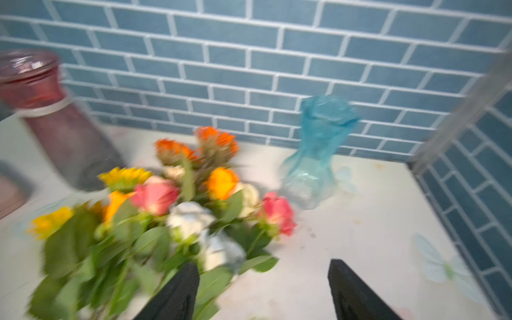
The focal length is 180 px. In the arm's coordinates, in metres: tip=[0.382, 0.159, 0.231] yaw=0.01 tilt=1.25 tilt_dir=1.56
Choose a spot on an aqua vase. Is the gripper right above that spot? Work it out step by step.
Aqua vase: at (329, 117)
Where the gripper would land: below the image
Gap right in the image ≈ 0.102 m
Gap up in the image ≈ 0.199 m
Image right, in the arm's axes = (cos(yaw), sin(yaw)) = (cos(0.01), sin(0.01)) = (1.000, 0.010)
Image up, in the arm's axes = (-sin(yaw), cos(yaw)) = (-0.010, 1.000)
Move = gap right * image right + gap up * image up = 0.102 * (1.000, 0.010) + 0.199 * (-0.010, 1.000) = (0.100, 0.200) m
New position = tip + move = (0.382, 0.159) + (0.100, 0.200) = (0.482, 0.359) m
Distance to move = sqrt(0.100^2 + 0.200^2) = 0.224 m
Lined up (within 0.02 m)? 0.224 >= 0.02, so no
